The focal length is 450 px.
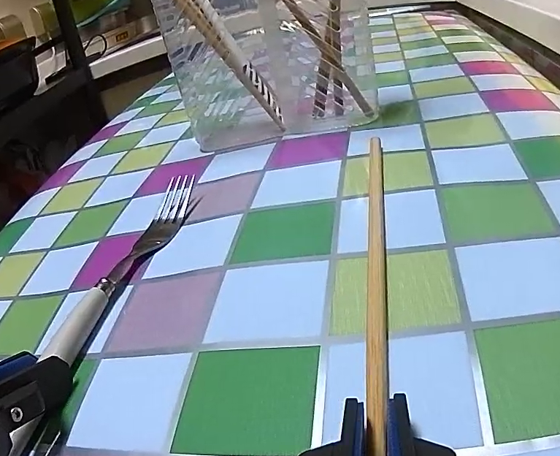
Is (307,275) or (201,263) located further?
(201,263)

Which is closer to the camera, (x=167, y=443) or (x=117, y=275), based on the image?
(x=167, y=443)

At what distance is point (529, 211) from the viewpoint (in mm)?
184

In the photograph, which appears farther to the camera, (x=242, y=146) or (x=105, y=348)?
(x=242, y=146)

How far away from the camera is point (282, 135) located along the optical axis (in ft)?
1.085

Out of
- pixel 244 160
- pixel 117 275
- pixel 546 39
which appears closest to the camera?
pixel 117 275

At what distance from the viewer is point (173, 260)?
0.227 m

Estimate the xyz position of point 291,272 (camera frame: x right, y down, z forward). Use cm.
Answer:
(0.5, 1.9, 19.3)

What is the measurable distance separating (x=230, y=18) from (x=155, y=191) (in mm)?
130

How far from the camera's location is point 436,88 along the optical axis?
1.145 feet

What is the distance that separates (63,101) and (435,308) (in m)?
0.982

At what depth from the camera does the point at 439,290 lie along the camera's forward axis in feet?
0.526

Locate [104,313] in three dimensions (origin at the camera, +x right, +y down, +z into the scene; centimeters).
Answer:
(-8.9, 3.9, 20.8)

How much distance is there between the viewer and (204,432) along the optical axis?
0.136 m

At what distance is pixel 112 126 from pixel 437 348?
18.68 inches

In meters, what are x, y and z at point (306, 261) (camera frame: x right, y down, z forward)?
(0.012, 0.015, 0.197)

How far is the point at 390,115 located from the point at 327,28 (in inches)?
3.16

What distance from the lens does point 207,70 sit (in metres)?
0.316

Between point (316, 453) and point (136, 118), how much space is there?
481mm

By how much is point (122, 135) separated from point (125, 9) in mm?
1109

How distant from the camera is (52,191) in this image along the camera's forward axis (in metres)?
0.376

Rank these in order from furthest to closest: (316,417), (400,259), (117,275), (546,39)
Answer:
(546,39) > (117,275) > (400,259) > (316,417)

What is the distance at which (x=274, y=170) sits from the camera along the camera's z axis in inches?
11.16
